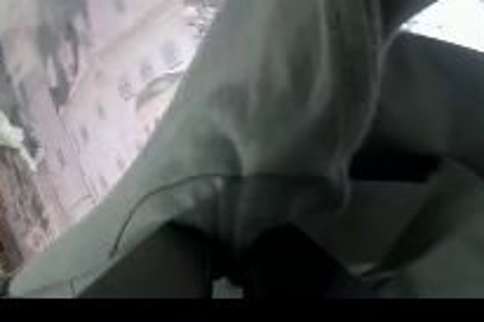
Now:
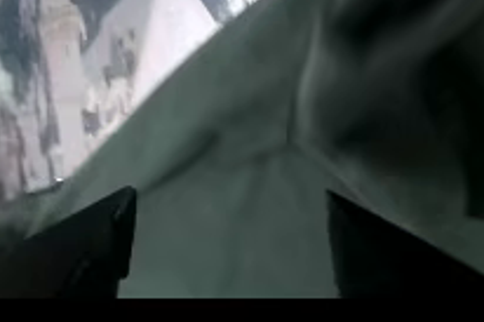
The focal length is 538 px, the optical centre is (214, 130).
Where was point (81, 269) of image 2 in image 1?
on the gripper
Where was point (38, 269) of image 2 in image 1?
on the gripper
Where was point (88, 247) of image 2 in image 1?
on the gripper
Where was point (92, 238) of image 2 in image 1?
on the gripper
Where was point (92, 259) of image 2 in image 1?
on the gripper
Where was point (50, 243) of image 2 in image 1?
on the gripper
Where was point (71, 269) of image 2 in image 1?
on the gripper
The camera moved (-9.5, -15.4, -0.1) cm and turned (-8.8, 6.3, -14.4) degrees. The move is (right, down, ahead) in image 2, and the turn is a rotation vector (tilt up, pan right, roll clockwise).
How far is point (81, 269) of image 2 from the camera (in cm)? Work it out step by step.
Same point in image 1: it moves with the camera, so can't triangulate
Depth ≈ 12.0 cm
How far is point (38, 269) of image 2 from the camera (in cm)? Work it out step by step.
Same point in image 1: it moves with the camera, so can't triangulate
Depth ≈ 10.7 cm
